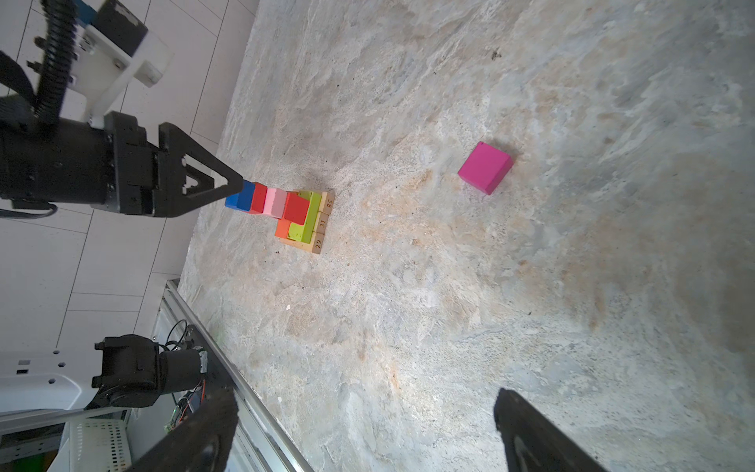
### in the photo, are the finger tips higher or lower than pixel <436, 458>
Higher.

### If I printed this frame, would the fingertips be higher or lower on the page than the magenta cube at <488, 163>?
Lower.

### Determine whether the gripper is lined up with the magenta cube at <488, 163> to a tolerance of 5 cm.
No.

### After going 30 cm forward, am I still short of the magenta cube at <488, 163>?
No.

